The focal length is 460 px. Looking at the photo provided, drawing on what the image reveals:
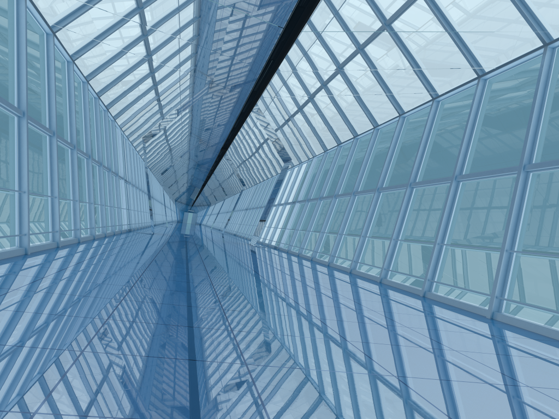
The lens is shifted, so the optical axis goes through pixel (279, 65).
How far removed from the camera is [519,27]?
23.7 feet

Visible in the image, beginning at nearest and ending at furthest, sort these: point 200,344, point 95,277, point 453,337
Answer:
point 200,344 < point 453,337 < point 95,277

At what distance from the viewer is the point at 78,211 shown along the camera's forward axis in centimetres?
1135

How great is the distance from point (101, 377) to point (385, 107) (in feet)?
35.2

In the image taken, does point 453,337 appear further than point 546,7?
No

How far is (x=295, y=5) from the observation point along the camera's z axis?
593 centimetres

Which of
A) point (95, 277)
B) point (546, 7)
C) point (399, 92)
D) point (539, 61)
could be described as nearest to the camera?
point (95, 277)

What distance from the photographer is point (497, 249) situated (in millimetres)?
7129

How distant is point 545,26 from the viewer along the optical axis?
7.28 metres

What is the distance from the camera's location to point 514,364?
3.87 metres

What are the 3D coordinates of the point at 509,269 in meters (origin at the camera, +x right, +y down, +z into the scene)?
(3.38, 3.00, 6.78)

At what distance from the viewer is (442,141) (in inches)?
1493

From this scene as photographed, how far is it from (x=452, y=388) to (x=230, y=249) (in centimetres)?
1467

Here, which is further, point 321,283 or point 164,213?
point 164,213

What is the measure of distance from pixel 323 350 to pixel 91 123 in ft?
87.1

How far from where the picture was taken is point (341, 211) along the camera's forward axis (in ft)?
102

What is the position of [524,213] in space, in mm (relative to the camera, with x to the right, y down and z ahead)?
(20521, 12341, 38652)

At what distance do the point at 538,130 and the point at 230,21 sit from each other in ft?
17.5

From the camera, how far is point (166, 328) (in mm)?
3642

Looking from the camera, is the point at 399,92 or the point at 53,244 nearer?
the point at 53,244

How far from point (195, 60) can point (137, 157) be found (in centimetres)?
1450

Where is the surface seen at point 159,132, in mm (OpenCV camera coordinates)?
(-4955, 2762, 19114)

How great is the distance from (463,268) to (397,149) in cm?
962
